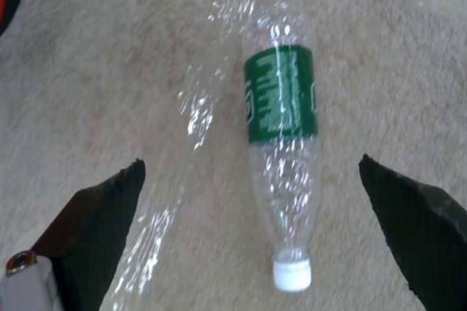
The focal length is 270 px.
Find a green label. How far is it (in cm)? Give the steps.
Position in the image: (280, 95)
Edges: (245, 96), (314, 90)
Apparent size = √((314 - 245)² + (96 - 90)²) = 69 px
Physical size ≈ 5.7 cm
Depth = focal length · physical size / apparent size = 270 · 5.7 / 69 = 22.3 cm
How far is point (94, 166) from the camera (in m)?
0.266
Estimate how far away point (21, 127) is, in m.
0.275
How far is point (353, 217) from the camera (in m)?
0.240
